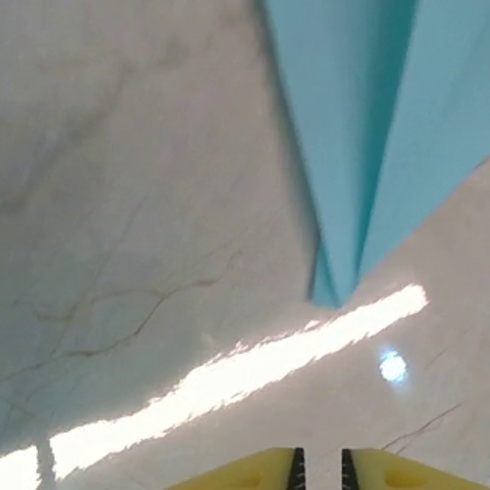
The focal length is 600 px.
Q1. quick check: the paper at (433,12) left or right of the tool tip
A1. right

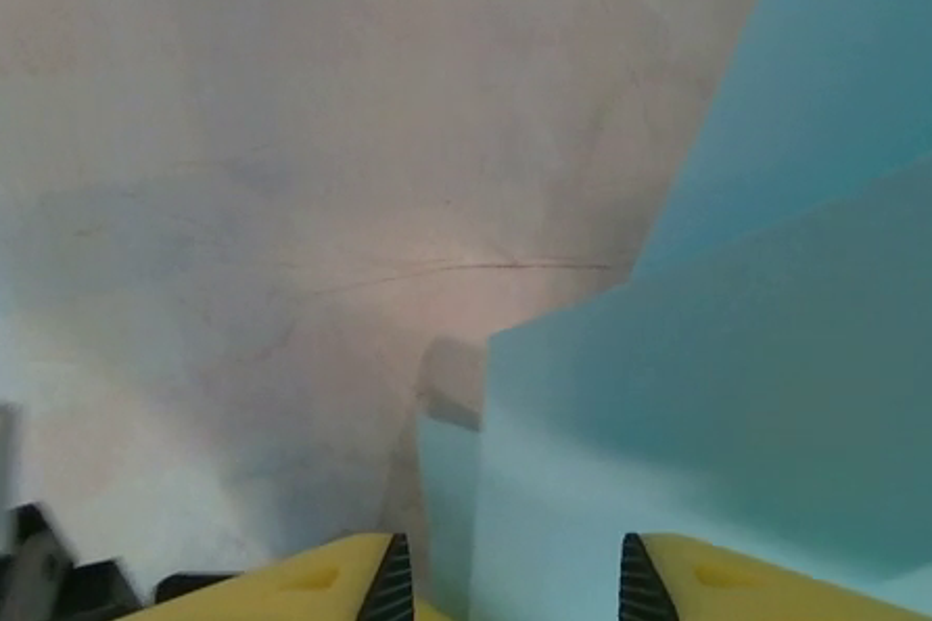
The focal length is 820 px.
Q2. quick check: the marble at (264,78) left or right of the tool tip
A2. left

